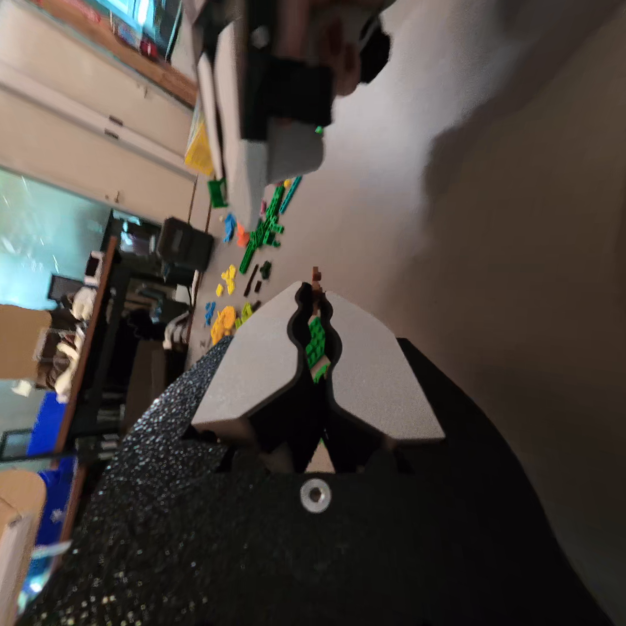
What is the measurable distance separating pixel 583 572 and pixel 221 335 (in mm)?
367

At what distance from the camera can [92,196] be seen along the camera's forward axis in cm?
325.8

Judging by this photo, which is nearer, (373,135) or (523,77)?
(523,77)

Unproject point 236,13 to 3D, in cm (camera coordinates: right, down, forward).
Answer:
(-3.0, -11.8, 10.3)

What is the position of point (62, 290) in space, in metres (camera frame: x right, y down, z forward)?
(-2.016, -0.180, 2.114)

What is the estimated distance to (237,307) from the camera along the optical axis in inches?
14.41

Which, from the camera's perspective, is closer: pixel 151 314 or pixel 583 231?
pixel 583 231

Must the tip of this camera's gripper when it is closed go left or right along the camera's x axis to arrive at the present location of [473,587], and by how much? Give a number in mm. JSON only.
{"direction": "right", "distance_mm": 24}

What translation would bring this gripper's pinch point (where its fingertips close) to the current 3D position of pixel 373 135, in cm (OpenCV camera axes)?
(5.2, -14.3, 8.2)

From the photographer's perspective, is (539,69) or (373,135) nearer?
(539,69)

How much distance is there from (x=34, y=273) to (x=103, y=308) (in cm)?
245.5

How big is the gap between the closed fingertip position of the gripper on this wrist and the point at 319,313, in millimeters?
83

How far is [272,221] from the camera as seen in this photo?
13.00 inches

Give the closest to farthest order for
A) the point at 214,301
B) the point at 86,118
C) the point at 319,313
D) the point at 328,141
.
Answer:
1. the point at 319,313
2. the point at 328,141
3. the point at 214,301
4. the point at 86,118

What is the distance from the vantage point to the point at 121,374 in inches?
63.76

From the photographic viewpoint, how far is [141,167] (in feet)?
12.400

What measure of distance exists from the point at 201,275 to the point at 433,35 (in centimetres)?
47.1

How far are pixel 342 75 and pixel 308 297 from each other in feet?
0.431

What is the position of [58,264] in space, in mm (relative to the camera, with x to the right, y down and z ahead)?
(-2991, -570, 3091)

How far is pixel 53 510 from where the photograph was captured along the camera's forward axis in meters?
1.270

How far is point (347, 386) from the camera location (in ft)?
0.248

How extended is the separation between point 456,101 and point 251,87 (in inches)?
5.48

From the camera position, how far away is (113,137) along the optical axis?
3.550 metres

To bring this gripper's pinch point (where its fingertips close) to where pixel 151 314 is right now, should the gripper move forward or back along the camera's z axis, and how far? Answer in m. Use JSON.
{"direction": "forward", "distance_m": 0.396}

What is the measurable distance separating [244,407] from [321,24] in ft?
0.586

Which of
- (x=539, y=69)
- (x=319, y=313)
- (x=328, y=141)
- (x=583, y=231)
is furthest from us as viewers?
(x=328, y=141)

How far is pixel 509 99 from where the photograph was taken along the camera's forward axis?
0.481 feet
